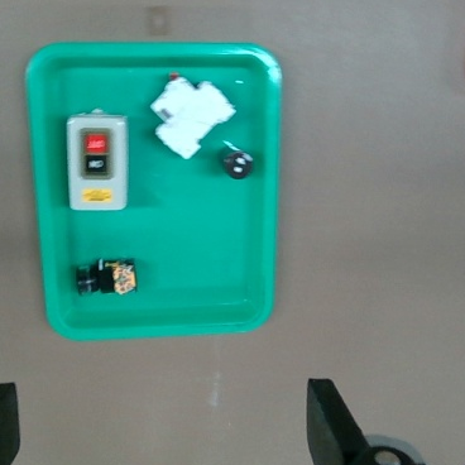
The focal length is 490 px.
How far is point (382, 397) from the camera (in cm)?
66.4
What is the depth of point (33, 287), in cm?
58.1
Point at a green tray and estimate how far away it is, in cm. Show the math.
Position in the image: (254, 124)
Endpoints: (154, 43), (154, 336)
Size in the image = 336 − 43 = 293 px
True size ≈ 33.4 cm
Distance from the camera = focal length × true size ÷ size in the image = 490 × 33.4 ÷ 293 = 55.9 cm
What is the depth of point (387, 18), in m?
0.543
